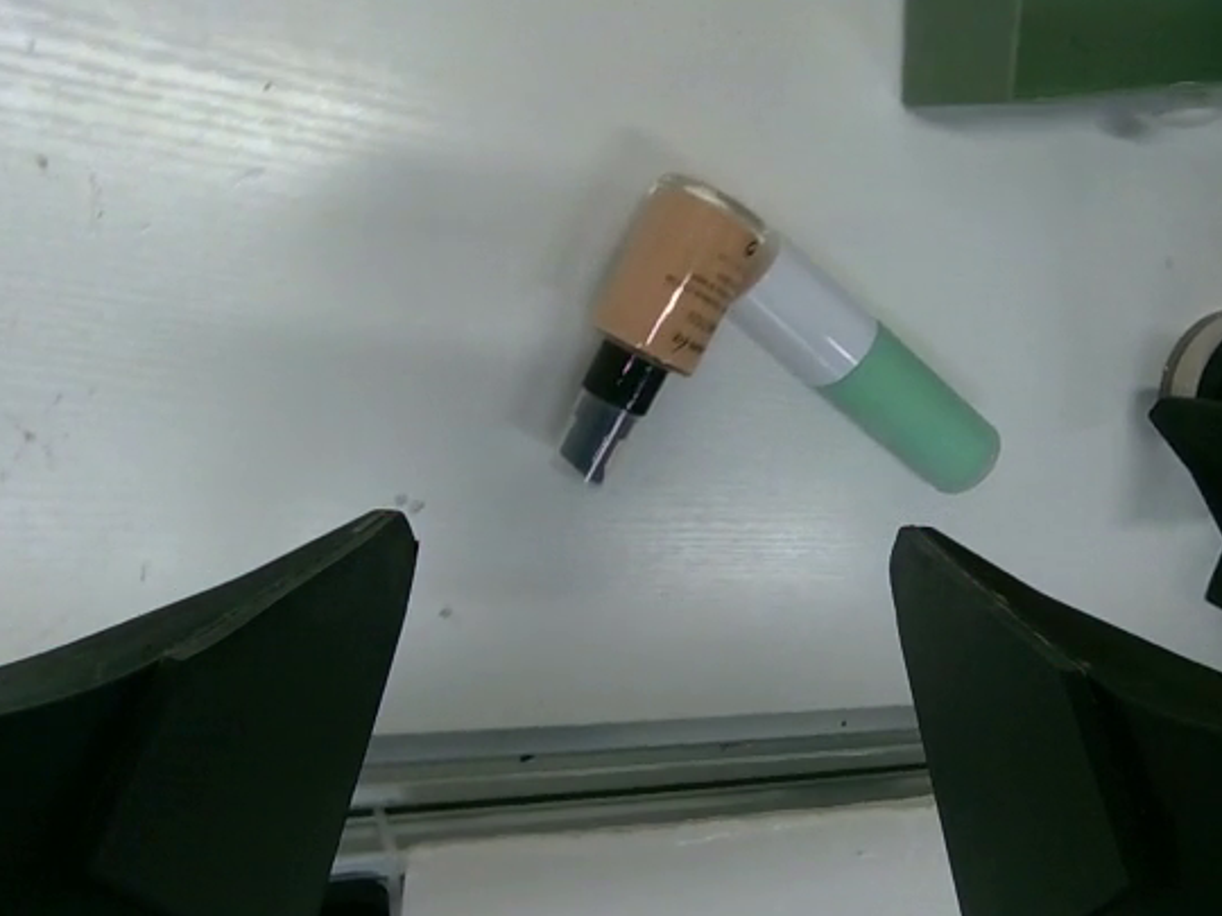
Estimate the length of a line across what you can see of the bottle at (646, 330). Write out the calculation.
True span ≈ 3.5 cm
Edges: (598, 297), (697, 366)
Apparent span = sqrt((697 - 598)^2 + (366 - 297)^2) = 121 px
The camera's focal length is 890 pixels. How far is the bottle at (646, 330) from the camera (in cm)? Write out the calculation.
Depth = focal length * true span / apparent span = 890 * 3.5 / 121 = 25.7 cm
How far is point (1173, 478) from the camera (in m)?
0.39
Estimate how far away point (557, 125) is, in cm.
26.5
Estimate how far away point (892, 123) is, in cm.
30.1
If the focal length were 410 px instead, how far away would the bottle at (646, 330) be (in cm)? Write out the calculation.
Depth = focal length * true span / apparent span = 410 * 3.5 / 121 = 11.9 cm
